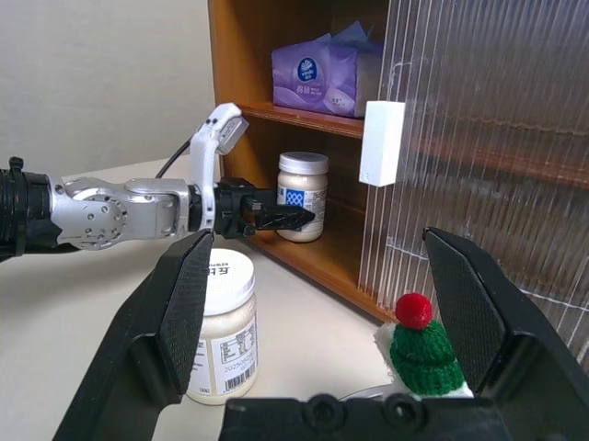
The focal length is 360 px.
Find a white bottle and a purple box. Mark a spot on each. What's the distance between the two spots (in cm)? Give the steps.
White bottle: at (304, 169), depth: about 36.6 cm
Purple box: at (319, 77), depth: about 32.6 cm
Gap in the image plane: about 7.9 cm
Depth gap = 36.6 - 32.6 = 4.0 cm
Distance = sqrt(gap in the image plane^2 + depth gap^2) = sqrt(7.9^2 + 4.0^2) = 8.9 cm
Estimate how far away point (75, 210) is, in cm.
27.5
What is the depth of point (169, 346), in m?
0.072
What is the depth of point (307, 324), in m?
0.311
